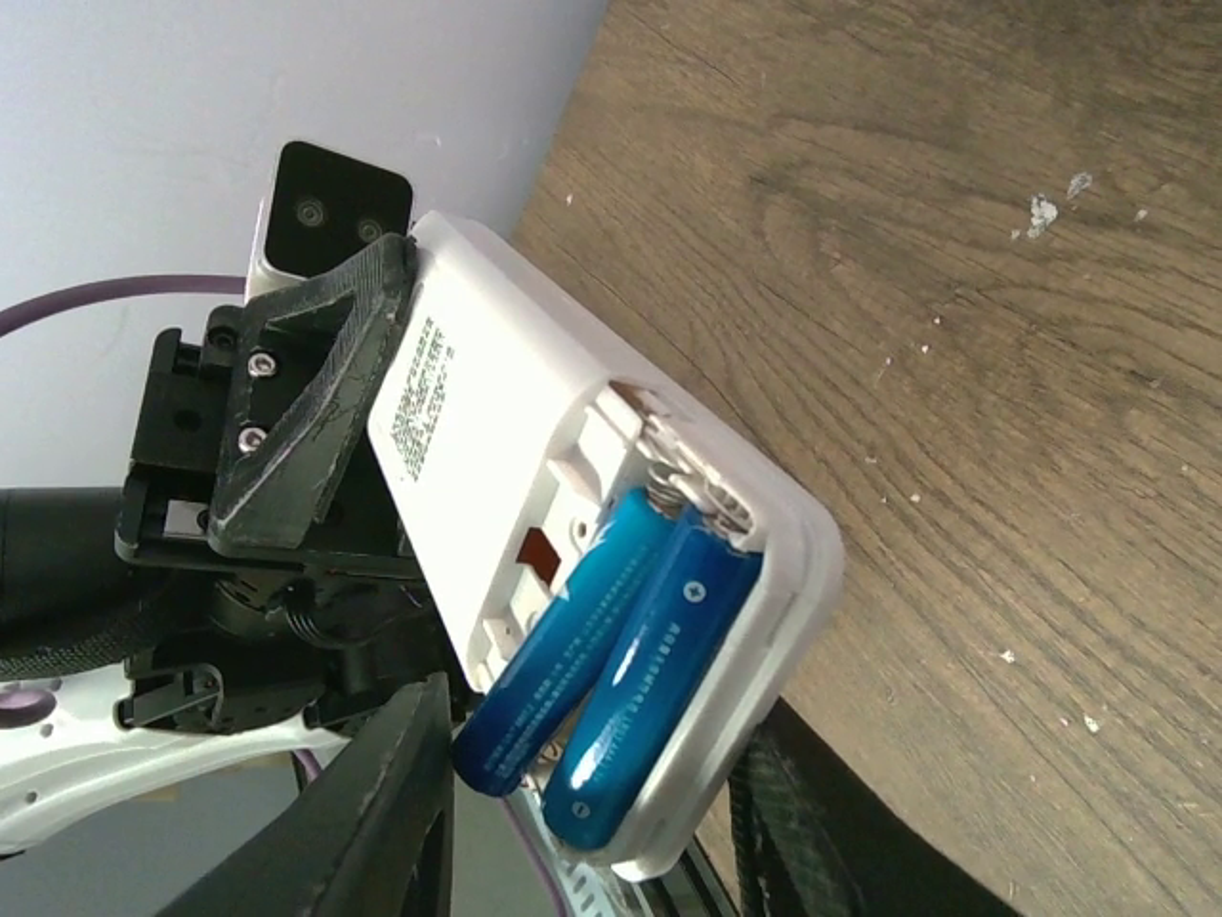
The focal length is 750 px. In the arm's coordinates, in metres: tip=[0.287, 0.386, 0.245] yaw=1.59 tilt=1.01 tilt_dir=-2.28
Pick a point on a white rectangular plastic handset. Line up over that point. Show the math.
White rectangular plastic handset: at (520, 421)
Going straight down, the gripper lands at: (1162, 640)
Offset right in the image ≈ -0.011 m
Offset up in the image ≈ 0.040 m
Image right, in the arm's axes = (cos(yaw), sin(yaw)) = (cos(1.59), sin(1.59)) = (-0.019, 1.000)
Image up, in the arm's axes = (-sin(yaw), cos(yaw)) = (-1.000, -0.019)
Move = offset right · image right + offset up · image up = -0.011 · (-0.019, 1.000) + 0.040 · (-1.000, -0.019) = (-0.040, -0.012) m
Target = tip + move = (0.287, 0.386) + (-0.040, -0.012) = (0.247, 0.374) m
Length of the move = √((-0.040)² + (-0.012)²) = 0.042 m
Lined up already (within 0.02 m)? 0.042 ≥ 0.02, so no
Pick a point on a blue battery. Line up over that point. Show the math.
Blue battery: at (701, 581)
Going straight down, the gripper lands at: (1162, 640)
Offset right in the image ≈ 0.022 m (measured in the arm's xy plane; from this camera angle, the point appears left of the landing spot)
Offset up in the image ≈ 0.019 m
Image right, in the arm's axes = (cos(yaw), sin(yaw)) = (cos(1.59), sin(1.59)) = (-0.019, 1.000)
Image up, in the arm's axes = (-sin(yaw), cos(yaw)) = (-1.000, -0.019)
Move = offset right · image right + offset up · image up = 0.022 · (-0.019, 1.000) + 0.019 · (-1.000, -0.019) = (-0.019, 0.022) m
Target = tip + move = (0.287, 0.386) + (-0.019, 0.022) = (0.268, 0.408) m
Length of the move = √((-0.019)² + 0.022²) = 0.029 m
Lined up already (within 0.02 m)? 0.029 ≥ 0.02, so no
